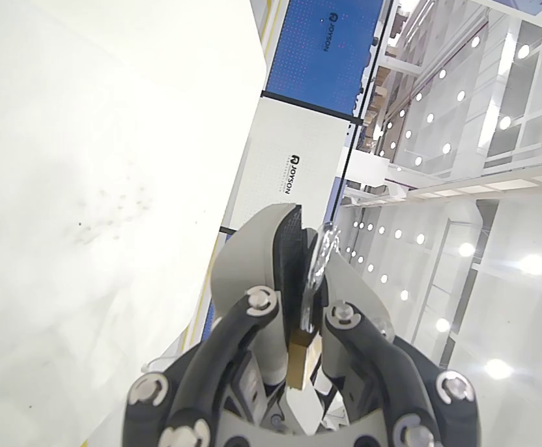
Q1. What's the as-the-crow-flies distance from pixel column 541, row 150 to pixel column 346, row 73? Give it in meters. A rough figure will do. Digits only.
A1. 5.7

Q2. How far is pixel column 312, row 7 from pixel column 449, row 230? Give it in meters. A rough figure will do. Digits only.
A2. 7.6

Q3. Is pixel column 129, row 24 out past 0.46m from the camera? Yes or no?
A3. no

